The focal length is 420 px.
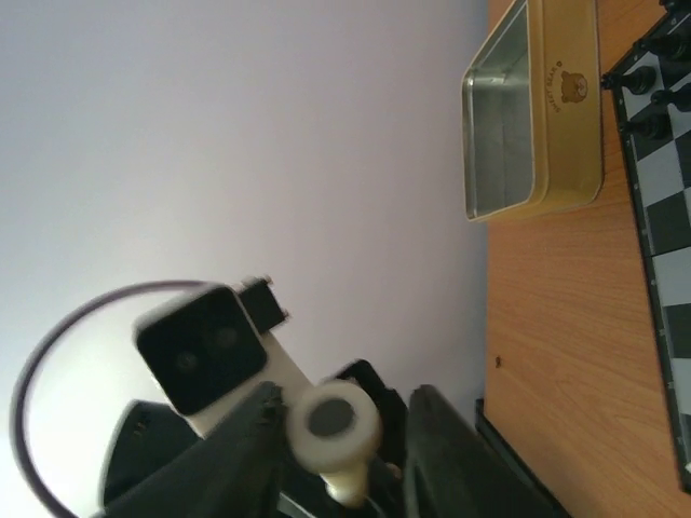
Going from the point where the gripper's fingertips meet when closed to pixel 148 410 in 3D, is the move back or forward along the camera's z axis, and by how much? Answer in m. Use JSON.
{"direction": "forward", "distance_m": 0.140}

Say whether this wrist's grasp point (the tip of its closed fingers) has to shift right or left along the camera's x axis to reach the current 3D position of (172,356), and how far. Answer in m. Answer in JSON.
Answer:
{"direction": "left", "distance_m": 0.064}

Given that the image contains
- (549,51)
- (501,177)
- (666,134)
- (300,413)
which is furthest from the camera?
(501,177)

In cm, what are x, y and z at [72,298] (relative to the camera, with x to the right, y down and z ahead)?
(-41.1, 6.3, 63.1)

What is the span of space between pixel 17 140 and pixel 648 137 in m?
0.772

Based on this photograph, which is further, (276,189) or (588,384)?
(276,189)

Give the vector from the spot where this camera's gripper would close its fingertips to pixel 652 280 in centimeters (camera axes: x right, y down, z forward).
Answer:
(19.6, -1.8, 17.2)

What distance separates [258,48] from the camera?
0.633 meters

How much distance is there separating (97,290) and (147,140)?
0.785ft

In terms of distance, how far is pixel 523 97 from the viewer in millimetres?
492

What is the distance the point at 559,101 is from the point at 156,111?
1.816 ft

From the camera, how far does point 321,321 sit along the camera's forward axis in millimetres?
654

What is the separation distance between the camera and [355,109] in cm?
63.8

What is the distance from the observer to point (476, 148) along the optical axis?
1.696ft

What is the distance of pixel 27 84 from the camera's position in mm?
619

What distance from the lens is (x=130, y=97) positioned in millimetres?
630

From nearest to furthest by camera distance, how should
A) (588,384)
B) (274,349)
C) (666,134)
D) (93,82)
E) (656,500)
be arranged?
(274,349), (666,134), (656,500), (588,384), (93,82)

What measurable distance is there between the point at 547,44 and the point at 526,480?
0.459 m

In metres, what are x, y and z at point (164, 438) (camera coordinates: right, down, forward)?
(-0.097, 0.098, 0.226)

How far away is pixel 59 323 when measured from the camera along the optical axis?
2.090 ft

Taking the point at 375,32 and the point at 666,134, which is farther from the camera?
the point at 375,32

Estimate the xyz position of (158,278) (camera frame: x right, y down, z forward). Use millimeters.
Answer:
(-284, 33, 640)

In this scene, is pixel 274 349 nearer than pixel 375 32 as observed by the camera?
Yes

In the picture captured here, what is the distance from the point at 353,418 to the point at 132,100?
0.686m

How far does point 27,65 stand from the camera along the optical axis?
618mm

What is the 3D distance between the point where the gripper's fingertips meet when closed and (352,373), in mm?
109

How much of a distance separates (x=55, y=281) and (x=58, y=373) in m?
0.141
